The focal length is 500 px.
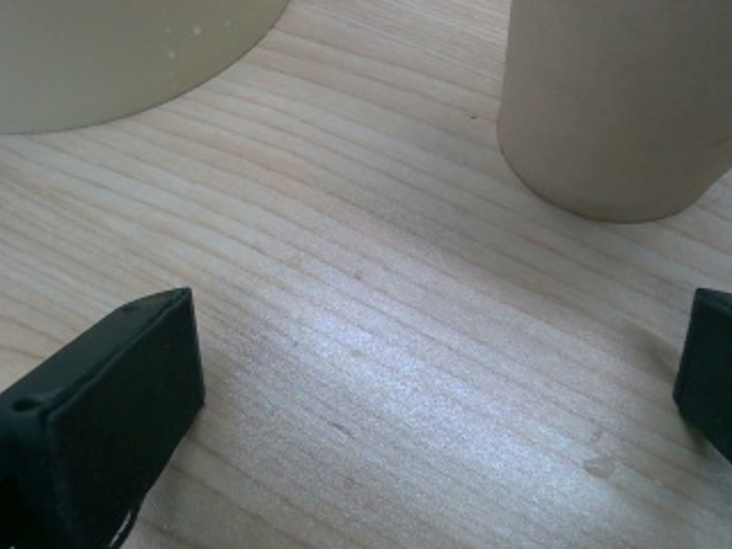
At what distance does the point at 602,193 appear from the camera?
0.10m

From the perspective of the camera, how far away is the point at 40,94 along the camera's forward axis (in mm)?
122

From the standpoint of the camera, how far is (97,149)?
5.12 inches

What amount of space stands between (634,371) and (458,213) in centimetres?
5.0

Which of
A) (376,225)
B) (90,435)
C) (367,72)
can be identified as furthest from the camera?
(367,72)

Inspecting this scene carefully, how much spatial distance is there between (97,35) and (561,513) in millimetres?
138

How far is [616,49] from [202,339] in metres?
0.09

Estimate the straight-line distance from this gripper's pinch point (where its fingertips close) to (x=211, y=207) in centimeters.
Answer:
5.7

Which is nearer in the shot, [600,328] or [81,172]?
[600,328]

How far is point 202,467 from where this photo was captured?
0.311ft

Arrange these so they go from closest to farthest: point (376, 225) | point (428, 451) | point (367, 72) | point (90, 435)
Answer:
point (90, 435)
point (428, 451)
point (376, 225)
point (367, 72)

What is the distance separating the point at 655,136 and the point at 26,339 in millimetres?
130

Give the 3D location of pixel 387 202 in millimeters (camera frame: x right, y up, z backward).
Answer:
(5, 17, -118)

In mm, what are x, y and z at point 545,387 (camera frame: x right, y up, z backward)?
(36, -22, -97)

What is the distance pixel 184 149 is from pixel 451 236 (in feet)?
0.23

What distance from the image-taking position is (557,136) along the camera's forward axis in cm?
9.7

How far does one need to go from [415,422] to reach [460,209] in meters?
0.05

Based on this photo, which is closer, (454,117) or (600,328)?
(600,328)

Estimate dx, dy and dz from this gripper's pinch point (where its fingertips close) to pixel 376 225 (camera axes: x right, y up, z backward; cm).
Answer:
(-1.3, 1.8, -0.4)

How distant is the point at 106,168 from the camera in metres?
0.13

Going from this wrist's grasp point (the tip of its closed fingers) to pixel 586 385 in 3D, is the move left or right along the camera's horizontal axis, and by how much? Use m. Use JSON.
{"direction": "right", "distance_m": 0.029}

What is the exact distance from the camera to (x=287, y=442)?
3.76 inches

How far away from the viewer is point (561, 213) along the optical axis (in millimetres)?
114

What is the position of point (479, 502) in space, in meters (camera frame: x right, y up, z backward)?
(0.021, -0.041, -0.089)

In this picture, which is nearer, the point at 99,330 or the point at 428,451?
the point at 99,330

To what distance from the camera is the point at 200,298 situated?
110 mm

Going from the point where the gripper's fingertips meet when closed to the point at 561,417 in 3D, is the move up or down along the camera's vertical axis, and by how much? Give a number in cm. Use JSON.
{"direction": "down", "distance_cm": 2.1}
